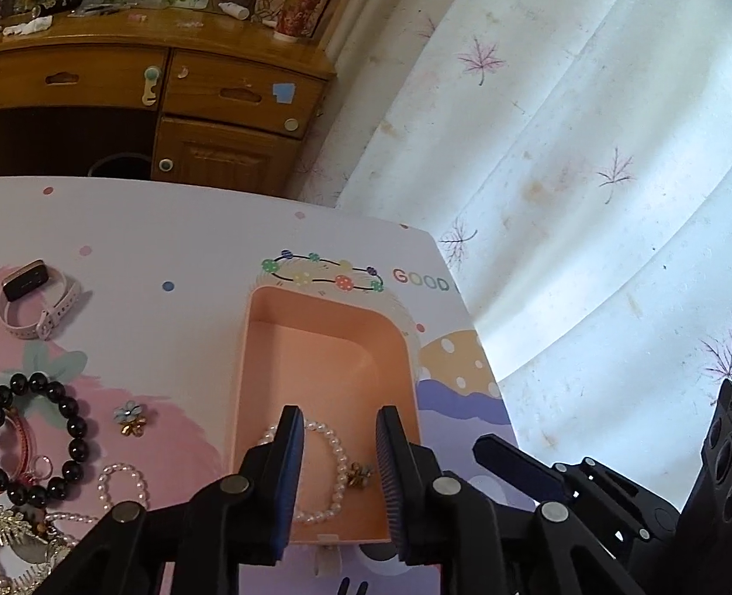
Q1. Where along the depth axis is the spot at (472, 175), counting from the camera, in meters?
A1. 0.446

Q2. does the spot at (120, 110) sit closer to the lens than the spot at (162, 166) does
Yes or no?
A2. yes

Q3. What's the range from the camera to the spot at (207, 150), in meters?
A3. 0.718

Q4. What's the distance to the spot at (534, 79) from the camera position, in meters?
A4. 0.349

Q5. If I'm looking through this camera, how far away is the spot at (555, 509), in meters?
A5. 0.065

